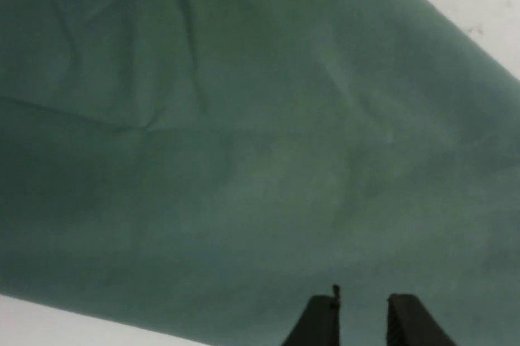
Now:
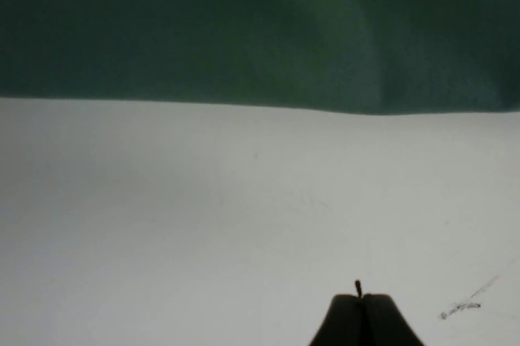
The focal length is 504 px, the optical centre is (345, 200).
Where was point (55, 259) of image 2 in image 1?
out of view
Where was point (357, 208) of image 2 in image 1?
out of view
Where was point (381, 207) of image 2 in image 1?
out of view
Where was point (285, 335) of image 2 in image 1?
out of view
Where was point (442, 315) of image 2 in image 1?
out of view
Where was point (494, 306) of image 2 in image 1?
out of view
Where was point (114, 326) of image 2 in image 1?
out of view
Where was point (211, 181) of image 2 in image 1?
out of view
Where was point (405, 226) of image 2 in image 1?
out of view
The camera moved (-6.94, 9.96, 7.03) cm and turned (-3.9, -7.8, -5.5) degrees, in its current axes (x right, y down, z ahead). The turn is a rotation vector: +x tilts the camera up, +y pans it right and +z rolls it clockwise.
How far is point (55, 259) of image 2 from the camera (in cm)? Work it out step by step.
Match in image 1: out of view, so can't triangulate
Depth ≈ 25.4 cm
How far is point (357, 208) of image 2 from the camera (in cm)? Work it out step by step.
Match in image 1: out of view, so can't triangulate
Depth ≈ 21.1 cm
